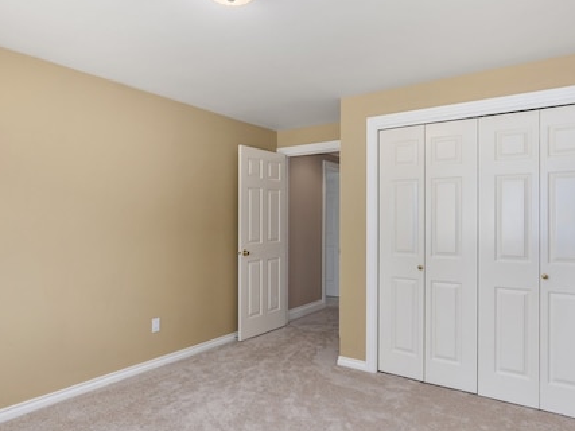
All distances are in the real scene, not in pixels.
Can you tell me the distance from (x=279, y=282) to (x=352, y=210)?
5.26 feet

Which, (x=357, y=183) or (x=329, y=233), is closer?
(x=357, y=183)

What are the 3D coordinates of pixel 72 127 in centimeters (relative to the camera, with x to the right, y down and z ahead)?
(-157, -64, 288)

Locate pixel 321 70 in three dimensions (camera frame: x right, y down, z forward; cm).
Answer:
(24, -104, 283)

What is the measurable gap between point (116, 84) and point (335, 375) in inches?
116

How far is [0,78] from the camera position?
2.49 meters

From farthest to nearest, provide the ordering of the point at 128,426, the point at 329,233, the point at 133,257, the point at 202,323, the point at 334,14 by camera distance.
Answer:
1. the point at 329,233
2. the point at 202,323
3. the point at 133,257
4. the point at 128,426
5. the point at 334,14

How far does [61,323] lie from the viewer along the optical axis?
2.80 meters

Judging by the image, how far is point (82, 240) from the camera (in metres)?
2.94

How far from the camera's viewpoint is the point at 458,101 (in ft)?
9.64

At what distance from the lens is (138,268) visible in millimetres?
3314

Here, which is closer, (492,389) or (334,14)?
(334,14)

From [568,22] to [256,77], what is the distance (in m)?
1.96

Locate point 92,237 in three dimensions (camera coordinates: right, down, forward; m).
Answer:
(-1.48, 0.17, 3.00)

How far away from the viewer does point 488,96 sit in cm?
282

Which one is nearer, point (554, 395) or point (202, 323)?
point (554, 395)

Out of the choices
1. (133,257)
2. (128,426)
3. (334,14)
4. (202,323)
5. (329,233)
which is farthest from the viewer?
(329,233)

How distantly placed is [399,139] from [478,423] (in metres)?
2.07

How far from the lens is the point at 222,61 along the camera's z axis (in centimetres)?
269

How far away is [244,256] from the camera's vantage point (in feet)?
13.5

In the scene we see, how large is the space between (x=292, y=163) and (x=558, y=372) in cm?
363

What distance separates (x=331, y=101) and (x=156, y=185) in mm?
1735

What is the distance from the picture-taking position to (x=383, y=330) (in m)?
3.27
